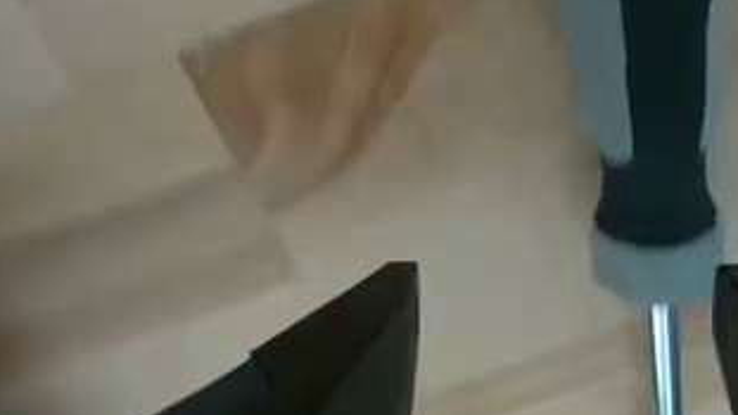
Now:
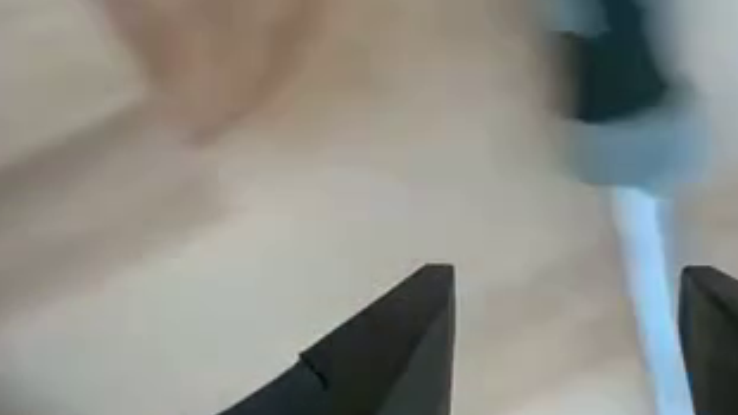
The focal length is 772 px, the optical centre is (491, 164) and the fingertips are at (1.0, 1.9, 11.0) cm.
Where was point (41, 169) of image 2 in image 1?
[125, 221]
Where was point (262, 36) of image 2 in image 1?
[339, 116]
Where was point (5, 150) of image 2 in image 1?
[94, 202]
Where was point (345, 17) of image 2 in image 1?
[418, 101]
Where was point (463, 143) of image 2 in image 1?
[512, 227]
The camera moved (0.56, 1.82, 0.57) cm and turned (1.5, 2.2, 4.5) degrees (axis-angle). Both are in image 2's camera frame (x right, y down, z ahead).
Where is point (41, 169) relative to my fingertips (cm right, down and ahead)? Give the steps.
Same point in image 1: (125, 221)
Lens distortion: small
Corrected for the turn = (125, 221) rotated by (-1.5, -2.2, -4.5) degrees = (94, 273)
Parallax in y = 273 - 169 = 104 px
Pixels from centre = 273 - 164 = 109 px
Depth = (focal length × move down - pixels from centre × move ahead) / parallax = (772 × 1.82 - 109 × 0.57) / 104 = (1405.04 - 62.13) / 104 = 1342.91 / 104 = 12.9 cm
Right of the camera = (x - centre x) × depth / focal length = (41 - 491) × 12.9 / 772 = -7.5 cm
Down from the camera = (y - centre y) × depth / focal length = (169 - 164) × 12.9 / 772 = 0.1 cm
From the fingertips = (right, down, depth) - fingertips = (-7.5, 0.1, 12.9) - (1.0, 1.9, 11.0) = (-8.5, -1.8, 1.9) cm
Between the fingers? no
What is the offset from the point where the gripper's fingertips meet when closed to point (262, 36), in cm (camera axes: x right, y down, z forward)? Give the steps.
Same point in image 1: (339, 116)
Lens distortion: small
Corrected for the turn = (339, 116) rotated by (-1.5, -2.2, -4.5) degrees = (306, 149)
Parallax in y = 149 - 36 = 113 px
Pixels from centre = 149 - 164 = -15 px
Depth = (focal length × move down - pixels from centre × move ahead) / parallax = (772 × 1.82 - (-15) × 0.57) / 113 = (1405.04 - (-8.55)) / 113 = 1413.59 / 113 = 12.5 cm
Right of the camera = (x - centre x) × depth / focal length = (262 - 491) × 12.5 / 772 = -3.7 cm
Down from the camera = (y - centre y) × depth / focal length = (36 - 164) × 12.5 / 772 = -2.1 cm
From the fingertips = (right, down, depth) - fingertips = (-3.7, -2.1, 12.5) - (1.0, 1.9, 11.0) = (-4.7, -4.0, 1.5) cm
Between the fingers? no
